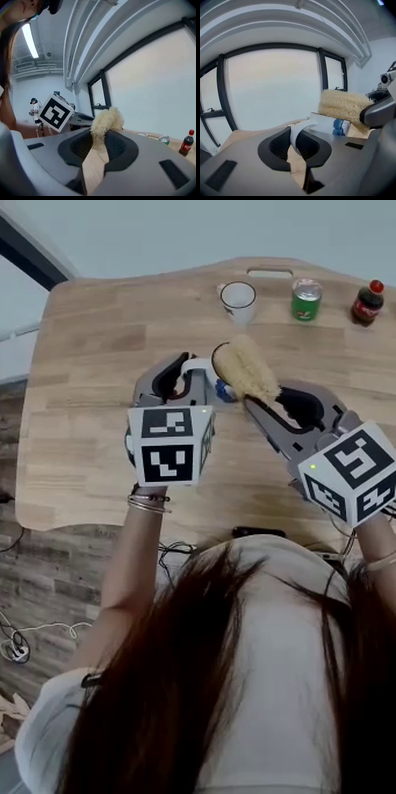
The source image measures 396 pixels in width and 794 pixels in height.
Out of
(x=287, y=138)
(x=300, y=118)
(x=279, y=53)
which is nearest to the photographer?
(x=287, y=138)

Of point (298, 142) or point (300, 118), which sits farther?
point (300, 118)

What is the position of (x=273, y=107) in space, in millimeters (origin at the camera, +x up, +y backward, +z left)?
(-135, -772, 350)

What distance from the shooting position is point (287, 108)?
0.857 m

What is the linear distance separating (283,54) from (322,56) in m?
0.684

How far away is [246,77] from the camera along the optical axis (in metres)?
0.574

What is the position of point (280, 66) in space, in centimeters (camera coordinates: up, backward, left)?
(43.8, -72.7, 24.1)

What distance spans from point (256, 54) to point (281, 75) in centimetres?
47.7

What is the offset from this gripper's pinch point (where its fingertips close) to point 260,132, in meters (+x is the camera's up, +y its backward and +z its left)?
(-0.246, -0.278, 0.307)

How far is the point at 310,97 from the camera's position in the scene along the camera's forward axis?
0.982 metres

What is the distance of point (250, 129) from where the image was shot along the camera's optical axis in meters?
0.678

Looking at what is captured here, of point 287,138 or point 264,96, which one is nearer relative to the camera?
point 287,138

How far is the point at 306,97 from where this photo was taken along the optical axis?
946 mm

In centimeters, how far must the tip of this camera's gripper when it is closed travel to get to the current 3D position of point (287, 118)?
83.5

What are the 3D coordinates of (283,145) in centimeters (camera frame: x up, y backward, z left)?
(-7.2, -7.1, 1.9)

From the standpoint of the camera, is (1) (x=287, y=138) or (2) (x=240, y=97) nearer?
(1) (x=287, y=138)

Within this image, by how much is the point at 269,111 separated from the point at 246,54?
2.936ft

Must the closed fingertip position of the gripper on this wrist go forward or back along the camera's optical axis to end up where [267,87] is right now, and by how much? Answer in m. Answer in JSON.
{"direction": "forward", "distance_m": 0.595}

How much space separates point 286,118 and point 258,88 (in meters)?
0.607

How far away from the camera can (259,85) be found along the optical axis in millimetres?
659

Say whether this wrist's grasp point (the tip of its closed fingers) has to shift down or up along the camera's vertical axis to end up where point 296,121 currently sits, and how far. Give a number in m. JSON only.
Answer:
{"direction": "down", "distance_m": 0.179}

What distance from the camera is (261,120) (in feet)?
2.411

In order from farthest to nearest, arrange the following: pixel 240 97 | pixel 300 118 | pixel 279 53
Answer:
pixel 300 118, pixel 279 53, pixel 240 97

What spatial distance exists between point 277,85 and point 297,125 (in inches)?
29.69

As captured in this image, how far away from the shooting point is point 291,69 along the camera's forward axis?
792 millimetres

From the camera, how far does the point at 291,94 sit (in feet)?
2.776

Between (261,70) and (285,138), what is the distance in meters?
0.850
